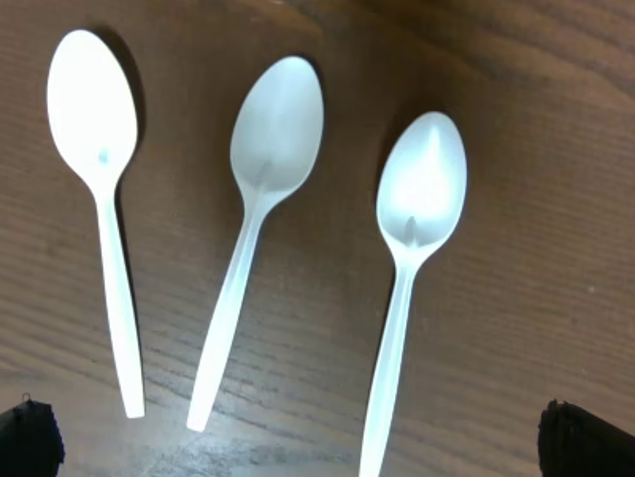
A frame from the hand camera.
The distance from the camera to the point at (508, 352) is 23.9 centimetres.
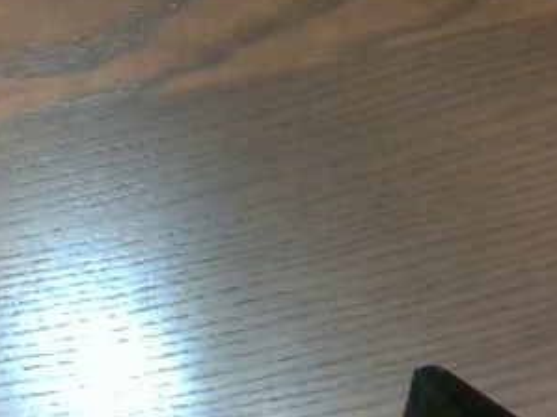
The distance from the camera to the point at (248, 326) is 22.8 centimetres.
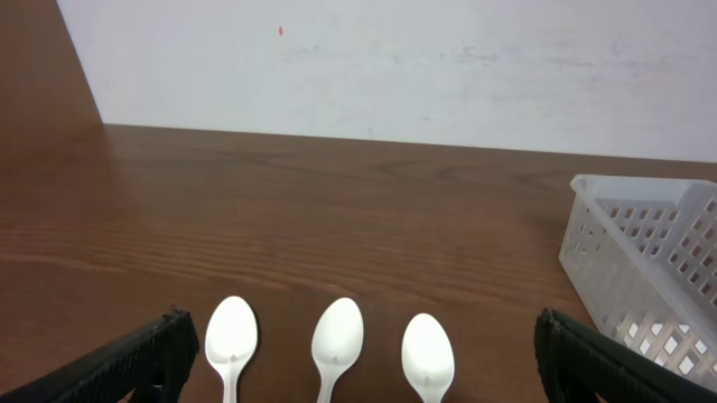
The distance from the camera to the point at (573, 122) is 55.5 centimetres.
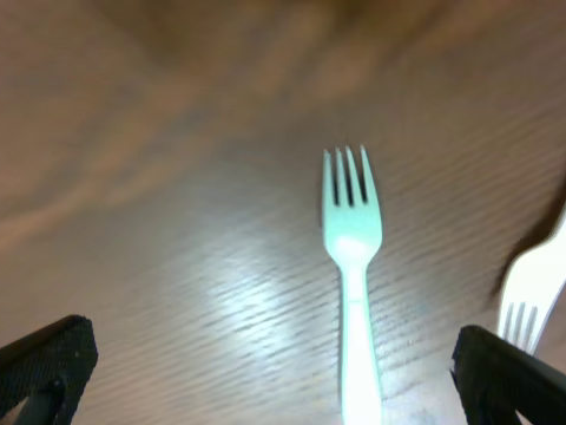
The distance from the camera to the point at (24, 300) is 20.2 centimetres.
